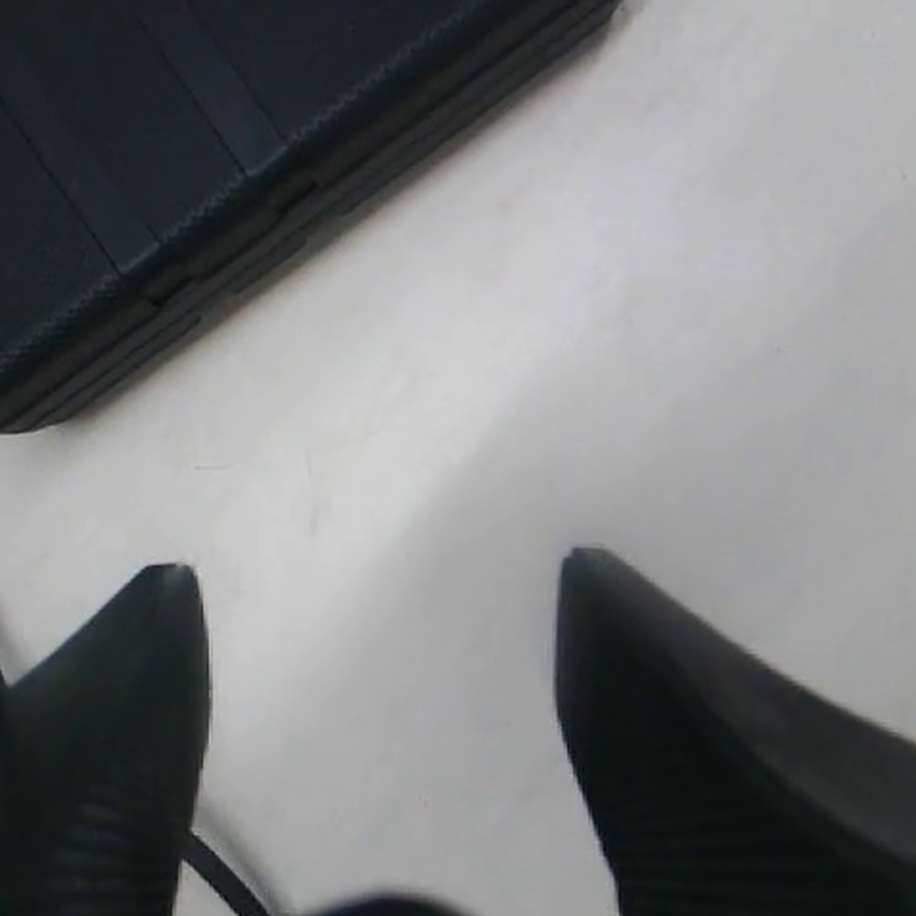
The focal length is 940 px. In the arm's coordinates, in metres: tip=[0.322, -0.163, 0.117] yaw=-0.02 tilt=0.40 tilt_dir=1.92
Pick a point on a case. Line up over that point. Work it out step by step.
Case: at (48, 173)
Going straight down, the gripper lands at: (455, 540)
Offset right in the picture ≈ -0.092 m
Offset up in the picture ≈ 0.089 m
Picture right, in the arm's axes = (cos(yaw), sin(yaw)) = (cos(-0.02), sin(-0.02)) = (1.000, -0.020)
Picture up, in the arm's axes = (-sin(yaw), cos(yaw)) = (0.020, 1.000)
Move = offset right × picture right + offset up × picture up = -0.092 × (1.000, -0.020) + 0.089 × (0.020, 1.000) = (-0.090, 0.091) m
New position = tip + move = (0.322, -0.163) + (-0.090, 0.091) = (0.232, -0.072) m
Distance to move = √((-0.090)² + 0.091²) = 0.128 m
Lined up to begin with (within 0.02 m)? 0.128 ≥ 0.02, so no
